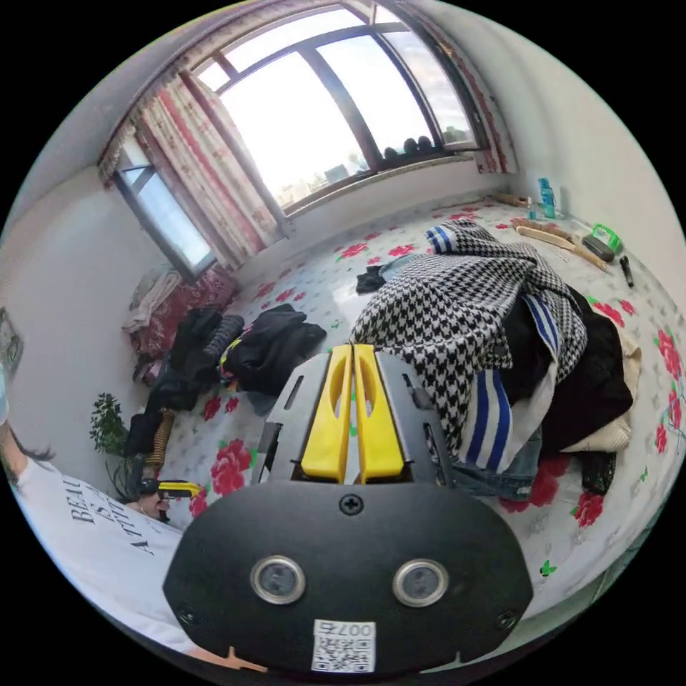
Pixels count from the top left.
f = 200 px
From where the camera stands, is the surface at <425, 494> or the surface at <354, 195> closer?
The surface at <425, 494>
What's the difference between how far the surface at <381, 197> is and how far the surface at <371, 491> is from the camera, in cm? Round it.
104 cm
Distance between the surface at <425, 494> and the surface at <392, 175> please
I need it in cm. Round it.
149 cm
